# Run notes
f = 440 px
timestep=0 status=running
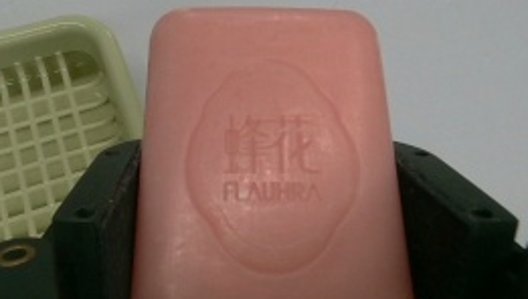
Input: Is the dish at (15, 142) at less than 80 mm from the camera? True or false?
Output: false
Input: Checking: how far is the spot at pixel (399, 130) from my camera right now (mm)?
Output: 214 mm
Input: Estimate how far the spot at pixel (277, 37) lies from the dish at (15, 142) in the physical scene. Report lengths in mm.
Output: 126 mm
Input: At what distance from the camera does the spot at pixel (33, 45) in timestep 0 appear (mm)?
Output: 171 mm
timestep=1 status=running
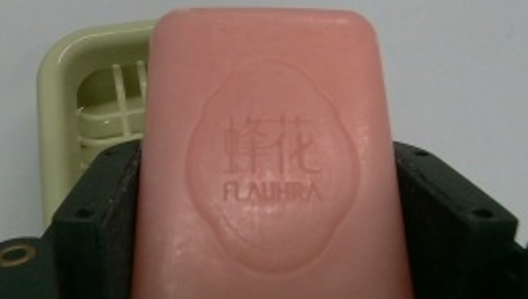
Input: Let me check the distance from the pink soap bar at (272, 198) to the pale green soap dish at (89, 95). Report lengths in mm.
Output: 98 mm
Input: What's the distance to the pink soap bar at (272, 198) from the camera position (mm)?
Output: 81 mm
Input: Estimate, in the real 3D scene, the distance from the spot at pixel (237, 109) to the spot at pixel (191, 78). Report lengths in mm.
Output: 12 mm
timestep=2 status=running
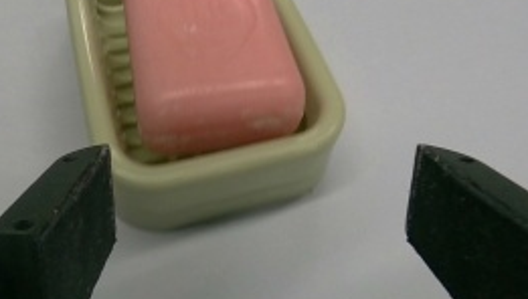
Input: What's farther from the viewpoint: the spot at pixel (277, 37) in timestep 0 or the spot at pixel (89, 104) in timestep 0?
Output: the spot at pixel (89, 104) in timestep 0
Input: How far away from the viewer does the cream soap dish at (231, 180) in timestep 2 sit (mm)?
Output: 137 mm
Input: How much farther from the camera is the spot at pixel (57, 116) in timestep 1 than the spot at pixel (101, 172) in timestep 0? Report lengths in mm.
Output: 48 mm
